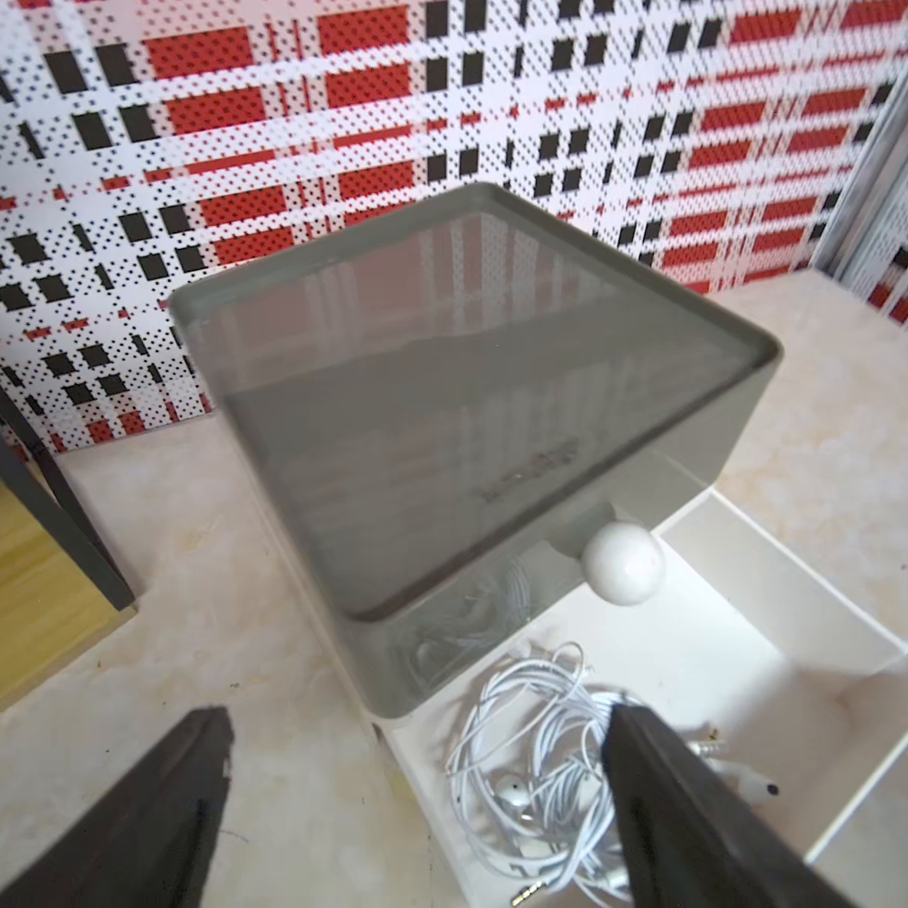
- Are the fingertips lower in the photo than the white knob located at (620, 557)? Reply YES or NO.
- YES.
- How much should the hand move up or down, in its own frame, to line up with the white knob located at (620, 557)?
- Down: 27 mm.
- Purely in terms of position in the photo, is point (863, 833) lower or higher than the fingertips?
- Lower.
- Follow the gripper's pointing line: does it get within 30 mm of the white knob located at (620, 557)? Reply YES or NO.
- NO.
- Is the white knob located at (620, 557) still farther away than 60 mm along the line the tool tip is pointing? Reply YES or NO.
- YES.
